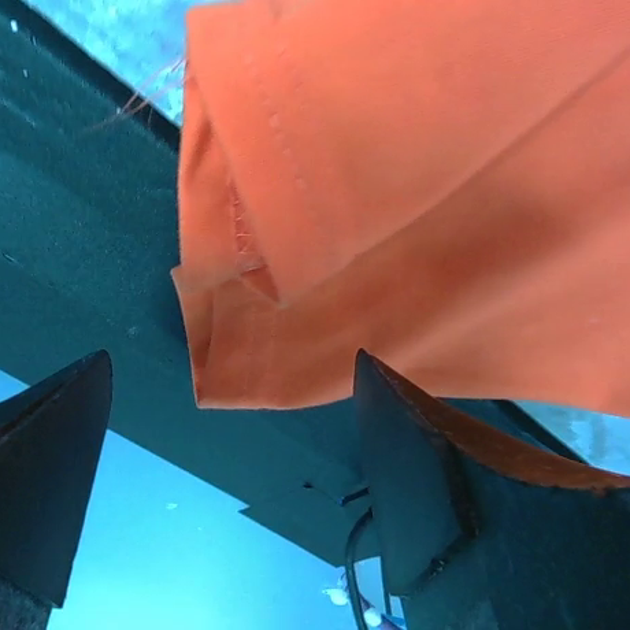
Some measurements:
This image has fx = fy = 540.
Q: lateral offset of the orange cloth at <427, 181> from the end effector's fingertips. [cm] right by 4.4
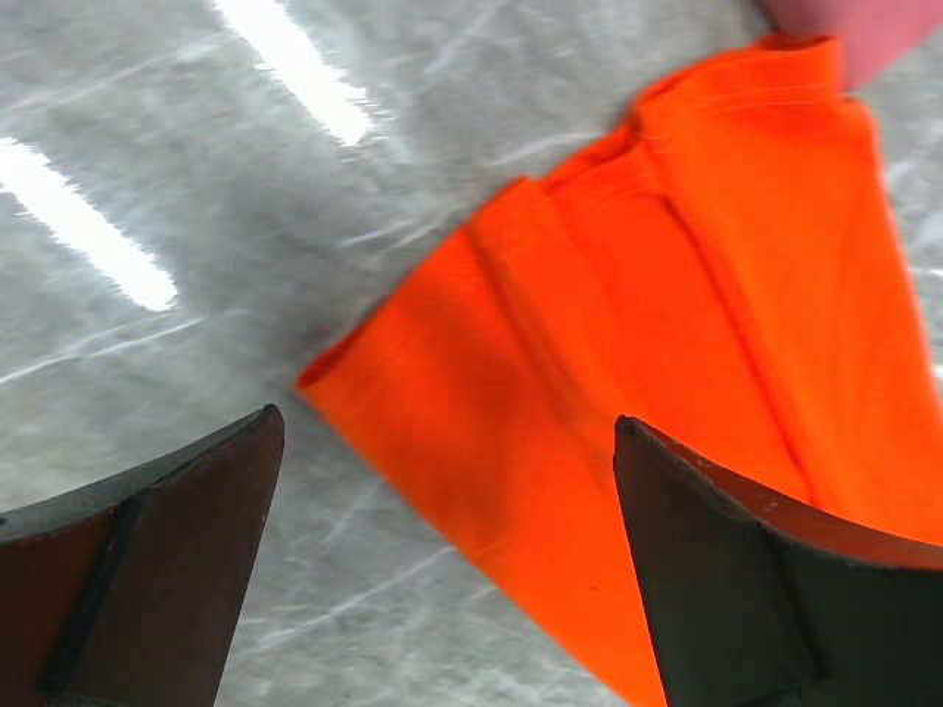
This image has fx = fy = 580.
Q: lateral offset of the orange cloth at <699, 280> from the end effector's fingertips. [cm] right by 9.6
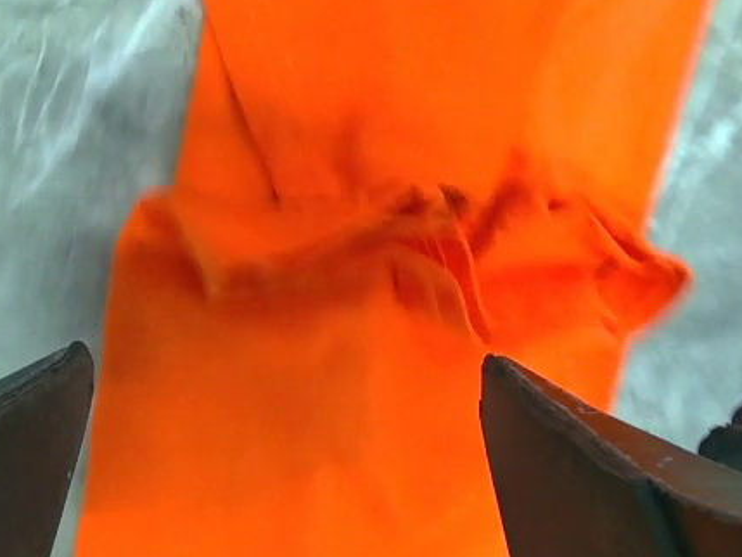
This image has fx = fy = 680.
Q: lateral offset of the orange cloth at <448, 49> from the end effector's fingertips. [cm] right by 5.0
